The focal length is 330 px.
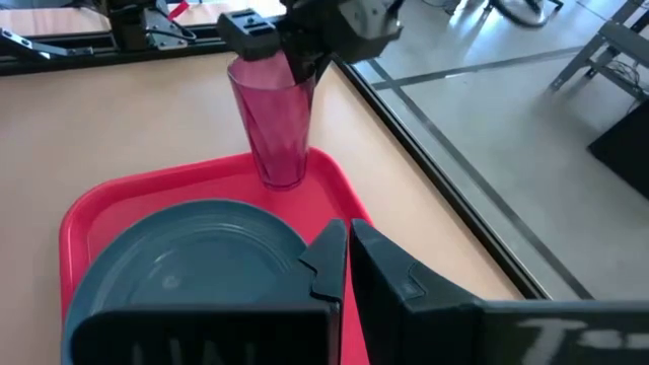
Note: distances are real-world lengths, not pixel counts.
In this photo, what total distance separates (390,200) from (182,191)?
0.295 meters

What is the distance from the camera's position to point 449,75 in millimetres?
2337

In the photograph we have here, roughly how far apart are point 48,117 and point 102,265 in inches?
11.34

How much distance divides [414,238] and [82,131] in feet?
1.619

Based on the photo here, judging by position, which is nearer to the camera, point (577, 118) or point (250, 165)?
point (250, 165)

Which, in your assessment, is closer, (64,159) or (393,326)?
(393,326)

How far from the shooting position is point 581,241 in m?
1.656

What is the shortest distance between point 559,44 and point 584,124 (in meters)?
1.199

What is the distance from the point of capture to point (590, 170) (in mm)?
2005

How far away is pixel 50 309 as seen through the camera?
1.077 ft

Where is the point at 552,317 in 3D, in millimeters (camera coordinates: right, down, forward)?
(24, 14, 35)

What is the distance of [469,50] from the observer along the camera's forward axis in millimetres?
2626

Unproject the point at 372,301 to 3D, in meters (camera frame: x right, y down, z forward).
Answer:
(0.011, 0.027, 0.077)

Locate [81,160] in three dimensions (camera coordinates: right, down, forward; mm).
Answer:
(-324, -30, 437)

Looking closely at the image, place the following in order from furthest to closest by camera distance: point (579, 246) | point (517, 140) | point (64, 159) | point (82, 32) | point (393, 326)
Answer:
point (517, 140) → point (579, 246) → point (82, 32) → point (64, 159) → point (393, 326)

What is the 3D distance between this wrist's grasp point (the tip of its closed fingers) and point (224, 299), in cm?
29.2

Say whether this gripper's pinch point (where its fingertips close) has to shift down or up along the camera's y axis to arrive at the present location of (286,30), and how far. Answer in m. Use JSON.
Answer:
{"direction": "up", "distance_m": 0.155}

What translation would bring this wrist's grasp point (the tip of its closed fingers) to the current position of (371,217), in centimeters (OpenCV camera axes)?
(5.6, 3.0, 36.7)

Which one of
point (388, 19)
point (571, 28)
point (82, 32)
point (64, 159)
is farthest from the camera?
point (571, 28)

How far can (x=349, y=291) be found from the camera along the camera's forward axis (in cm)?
39.0

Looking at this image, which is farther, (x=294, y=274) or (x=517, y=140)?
(x=517, y=140)

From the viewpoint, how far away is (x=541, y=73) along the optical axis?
103.75 inches

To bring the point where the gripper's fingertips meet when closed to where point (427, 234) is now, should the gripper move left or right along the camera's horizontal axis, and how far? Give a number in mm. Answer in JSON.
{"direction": "right", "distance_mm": 136}

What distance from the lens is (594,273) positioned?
1.554 meters

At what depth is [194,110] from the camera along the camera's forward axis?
1.748 ft

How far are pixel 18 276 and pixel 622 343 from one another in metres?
0.471

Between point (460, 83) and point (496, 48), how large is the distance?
0.781 metres
